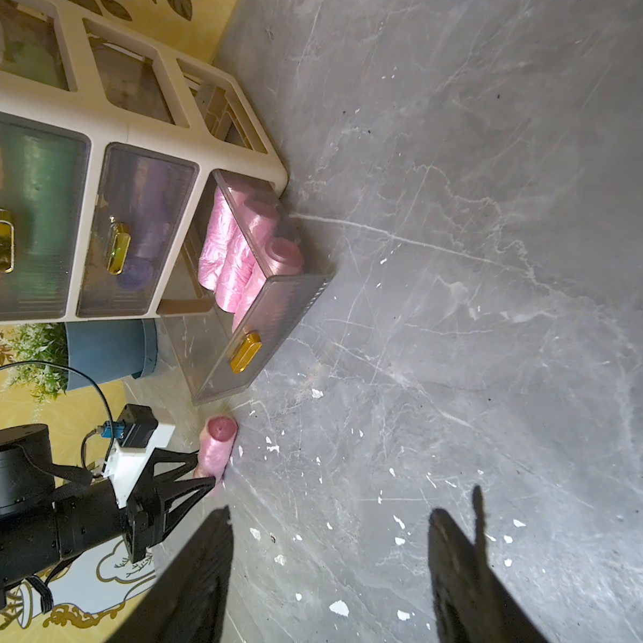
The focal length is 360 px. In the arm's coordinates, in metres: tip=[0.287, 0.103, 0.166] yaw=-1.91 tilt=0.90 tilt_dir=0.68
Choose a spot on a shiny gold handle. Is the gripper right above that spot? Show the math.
Shiny gold handle: pixel (121, 233)
Spot straight below the gripper: (533, 410)
Gap right in the picture ≈ -0.268 m
Gap up in the picture ≈ 0.109 m
Picture right, in the arm's axes = (cos(yaw), sin(yaw)) = (cos(-1.91), sin(-1.91)) = (-0.333, -0.943)
Picture up, in the arm's axes = (-sin(yaw), cos(yaw)) = (0.943, -0.333)
Move = gap right × picture right + gap up × picture up = -0.268 × (-0.333, -0.943) + 0.109 × (0.943, -0.333) = (0.192, 0.216) m
Goal = tip + move = (0.287, 0.103) + (0.192, 0.216) = (0.479, 0.319) m
Length of the move = √(0.192² + 0.216²) = 0.289 m
Lined up (within 0.02 m)? 0.289 ≥ 0.02, so no
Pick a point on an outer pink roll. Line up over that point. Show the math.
Outer pink roll: pixel (221, 426)
Spot straight below the gripper: (533, 410)
Gap right in the picture ≈ -0.324 m
Gap up in the picture ≈ -0.080 m
Picture right, in the arm's axes = (cos(yaw), sin(yaw)) = (cos(-1.91), sin(-1.91)) = (-0.333, -0.943)
Picture up, in the arm's axes = (-sin(yaw), cos(yaw)) = (0.943, -0.333)
Move = gap right × picture right + gap up × picture up = -0.324 × (-0.333, -0.943) + (-0.080) × (0.943, -0.333) = (0.032, 0.332) m
Goal = tip + move = (0.287, 0.103) + (0.032, 0.332) = (0.319, 0.435) m
Length of the move = √(0.032² + 0.332²) = 0.334 m
Lined up before the move (within 0.02 m)? 0.334 ≥ 0.02, so no
